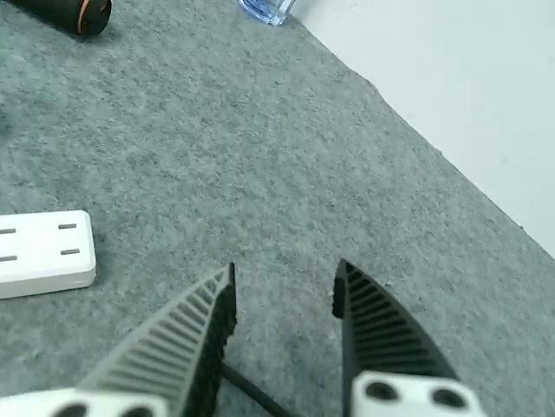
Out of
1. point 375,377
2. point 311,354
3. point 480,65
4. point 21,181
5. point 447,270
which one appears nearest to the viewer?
point 375,377

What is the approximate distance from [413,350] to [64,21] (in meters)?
0.27

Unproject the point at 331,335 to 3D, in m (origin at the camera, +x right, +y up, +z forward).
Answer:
(0.033, -0.074, 0.231)

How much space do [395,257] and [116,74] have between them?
239 mm

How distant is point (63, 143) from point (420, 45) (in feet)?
1.15

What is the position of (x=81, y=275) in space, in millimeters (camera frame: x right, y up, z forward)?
(-82, -28, 165)

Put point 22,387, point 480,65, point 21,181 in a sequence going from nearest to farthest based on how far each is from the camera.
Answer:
point 22,387 → point 21,181 → point 480,65

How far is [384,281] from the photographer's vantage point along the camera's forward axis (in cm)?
28.2

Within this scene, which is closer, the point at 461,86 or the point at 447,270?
the point at 447,270

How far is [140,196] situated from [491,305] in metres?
0.29

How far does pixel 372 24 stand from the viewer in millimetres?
411

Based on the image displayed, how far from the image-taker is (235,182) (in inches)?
10.23

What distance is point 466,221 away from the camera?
1.276 ft

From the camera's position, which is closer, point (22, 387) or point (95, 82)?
point (22, 387)

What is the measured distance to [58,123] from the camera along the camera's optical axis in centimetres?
21.8

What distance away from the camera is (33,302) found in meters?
0.17

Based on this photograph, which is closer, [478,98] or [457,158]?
[478,98]

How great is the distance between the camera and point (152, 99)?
0.866ft

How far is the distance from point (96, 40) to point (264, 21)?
0.609 feet

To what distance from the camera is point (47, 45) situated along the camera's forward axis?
24.4 cm

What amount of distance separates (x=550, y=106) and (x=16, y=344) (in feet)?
1.50

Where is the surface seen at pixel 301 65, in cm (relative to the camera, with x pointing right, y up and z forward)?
(2.6, 14.4, 39.0)

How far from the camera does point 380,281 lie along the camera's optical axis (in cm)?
27.9
